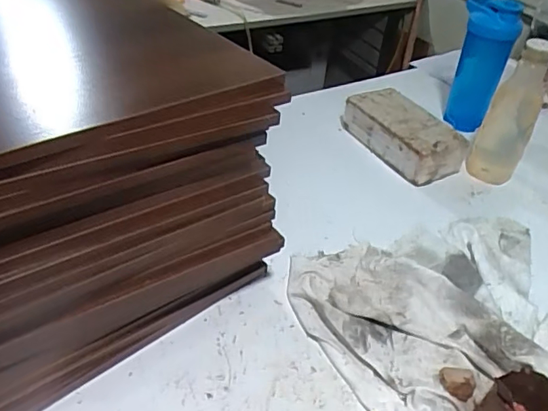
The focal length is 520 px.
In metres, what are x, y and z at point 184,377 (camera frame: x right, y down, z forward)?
(-0.092, 0.177, 0.531)

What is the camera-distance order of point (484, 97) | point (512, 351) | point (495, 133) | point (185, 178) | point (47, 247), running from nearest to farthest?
point (47, 247)
point (185, 178)
point (512, 351)
point (495, 133)
point (484, 97)

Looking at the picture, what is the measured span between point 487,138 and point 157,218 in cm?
58.4

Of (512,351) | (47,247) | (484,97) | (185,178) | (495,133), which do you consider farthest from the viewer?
(484,97)

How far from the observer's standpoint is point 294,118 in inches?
41.06

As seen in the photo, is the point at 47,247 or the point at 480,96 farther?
the point at 480,96

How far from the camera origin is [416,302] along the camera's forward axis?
2.017 ft

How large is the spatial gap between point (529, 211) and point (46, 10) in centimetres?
246.1

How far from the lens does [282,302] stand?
0.624 meters

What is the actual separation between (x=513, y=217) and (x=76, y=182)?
2.096ft

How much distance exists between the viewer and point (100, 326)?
1.627 ft

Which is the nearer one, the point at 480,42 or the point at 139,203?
the point at 139,203

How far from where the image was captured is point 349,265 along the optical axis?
68.1 cm

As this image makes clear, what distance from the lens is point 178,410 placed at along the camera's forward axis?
0.502 metres

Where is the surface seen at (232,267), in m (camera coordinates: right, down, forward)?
(-0.047, 0.069, 0.579)

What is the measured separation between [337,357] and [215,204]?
218 millimetres

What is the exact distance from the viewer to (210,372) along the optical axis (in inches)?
21.27

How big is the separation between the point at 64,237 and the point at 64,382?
0.578 feet

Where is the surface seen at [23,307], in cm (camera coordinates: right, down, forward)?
(-20.7, 8.5, 42.8)

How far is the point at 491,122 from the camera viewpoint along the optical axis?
815 millimetres

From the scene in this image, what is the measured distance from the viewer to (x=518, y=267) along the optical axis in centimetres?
69.3

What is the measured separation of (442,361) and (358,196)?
0.447 meters

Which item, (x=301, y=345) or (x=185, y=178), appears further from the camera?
(x=301, y=345)
